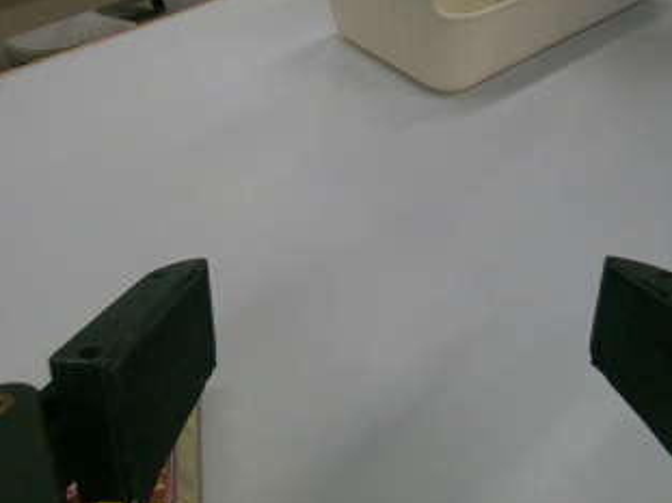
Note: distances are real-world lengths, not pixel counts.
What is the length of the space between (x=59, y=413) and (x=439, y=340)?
0.439 feet

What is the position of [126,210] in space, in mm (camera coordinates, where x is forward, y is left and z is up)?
(245, 108, 21)

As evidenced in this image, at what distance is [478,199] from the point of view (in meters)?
0.22

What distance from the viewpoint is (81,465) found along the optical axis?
0.07 meters

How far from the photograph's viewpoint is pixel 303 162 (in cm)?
25.3

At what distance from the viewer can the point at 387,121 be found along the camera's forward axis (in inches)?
10.55

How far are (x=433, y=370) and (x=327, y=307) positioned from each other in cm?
4.9

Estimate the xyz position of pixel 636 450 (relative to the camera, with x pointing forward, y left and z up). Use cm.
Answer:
(14.1, -9.3, -6.2)

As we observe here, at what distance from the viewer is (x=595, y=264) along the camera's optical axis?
18.7cm

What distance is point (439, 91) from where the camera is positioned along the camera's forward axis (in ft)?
0.92

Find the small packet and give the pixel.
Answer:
[178, 471]

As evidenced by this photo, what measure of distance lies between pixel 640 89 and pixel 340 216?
0.19 m

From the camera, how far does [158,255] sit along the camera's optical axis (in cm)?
22.1

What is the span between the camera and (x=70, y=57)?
14.67 inches

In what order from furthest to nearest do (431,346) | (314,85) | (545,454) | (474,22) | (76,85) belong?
(76,85) → (314,85) → (474,22) → (431,346) → (545,454)

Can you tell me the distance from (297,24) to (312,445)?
319mm

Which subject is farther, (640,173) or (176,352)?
(640,173)

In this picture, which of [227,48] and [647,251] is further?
[227,48]
